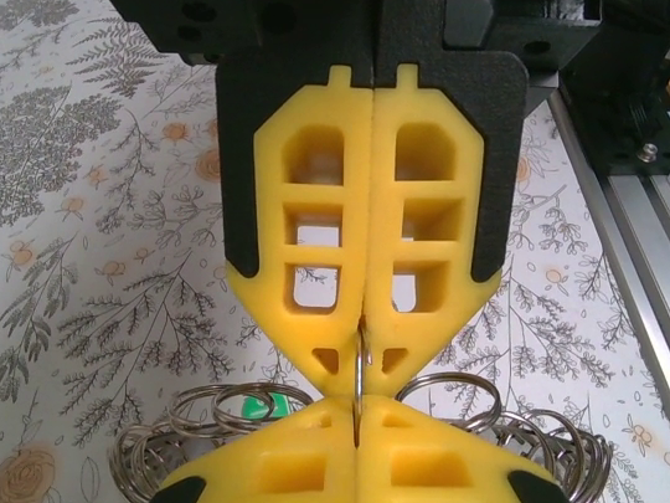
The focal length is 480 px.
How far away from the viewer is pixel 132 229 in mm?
321

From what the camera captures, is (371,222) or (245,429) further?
(245,429)

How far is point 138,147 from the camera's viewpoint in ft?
1.211

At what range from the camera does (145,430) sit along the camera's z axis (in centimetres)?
23.5

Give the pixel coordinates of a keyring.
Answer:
[359, 373]

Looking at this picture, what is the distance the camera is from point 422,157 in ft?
0.307

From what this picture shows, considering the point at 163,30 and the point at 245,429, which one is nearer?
the point at 163,30

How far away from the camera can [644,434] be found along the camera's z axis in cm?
23.4

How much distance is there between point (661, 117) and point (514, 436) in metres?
0.285

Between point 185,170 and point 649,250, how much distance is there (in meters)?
0.318

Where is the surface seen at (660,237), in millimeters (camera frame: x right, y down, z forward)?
(211, -9, 305)

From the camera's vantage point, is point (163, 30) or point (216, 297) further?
point (216, 297)

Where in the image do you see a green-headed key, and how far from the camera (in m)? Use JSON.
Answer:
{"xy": [253, 407], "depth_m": 0.245}

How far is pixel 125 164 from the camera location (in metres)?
0.358

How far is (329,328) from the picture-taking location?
3.59 inches

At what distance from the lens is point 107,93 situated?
1.346 feet

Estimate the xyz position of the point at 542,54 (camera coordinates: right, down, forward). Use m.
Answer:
(0.048, -0.046, 0.110)

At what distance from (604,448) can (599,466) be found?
1.4 cm

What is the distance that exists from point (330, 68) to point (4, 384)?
10.63 inches
